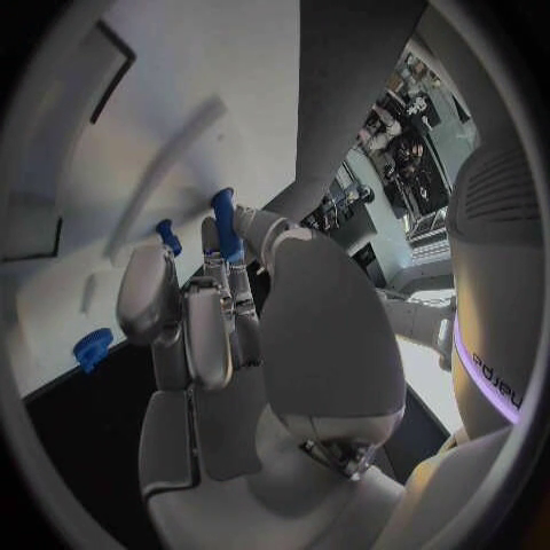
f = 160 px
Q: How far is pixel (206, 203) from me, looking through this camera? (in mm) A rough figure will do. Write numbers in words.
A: one hundred ten millimetres
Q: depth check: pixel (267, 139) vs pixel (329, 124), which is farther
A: pixel (329, 124)
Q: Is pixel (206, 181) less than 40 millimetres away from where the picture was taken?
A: no
